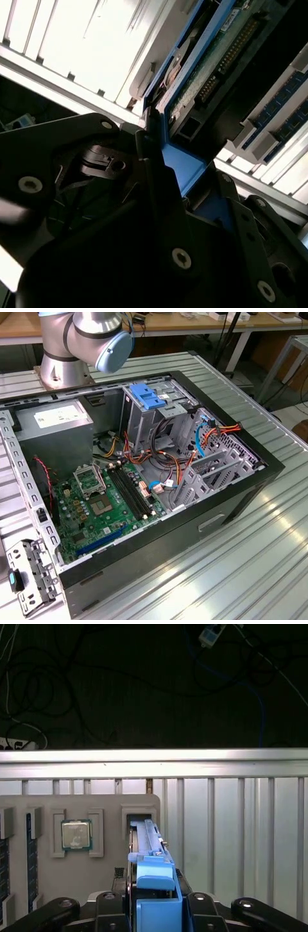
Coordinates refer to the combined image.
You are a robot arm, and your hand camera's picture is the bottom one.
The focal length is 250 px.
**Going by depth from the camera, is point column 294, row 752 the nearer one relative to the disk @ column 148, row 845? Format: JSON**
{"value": false}

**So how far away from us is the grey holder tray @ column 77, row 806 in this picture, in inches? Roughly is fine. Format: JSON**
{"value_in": 12}

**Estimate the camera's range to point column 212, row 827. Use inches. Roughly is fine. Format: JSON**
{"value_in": 13}

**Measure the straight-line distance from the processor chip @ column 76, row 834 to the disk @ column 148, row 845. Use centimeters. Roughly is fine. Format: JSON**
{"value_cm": 15}

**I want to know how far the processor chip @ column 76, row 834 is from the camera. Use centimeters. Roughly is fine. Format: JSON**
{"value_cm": 30}

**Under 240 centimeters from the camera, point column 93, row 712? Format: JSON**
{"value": true}

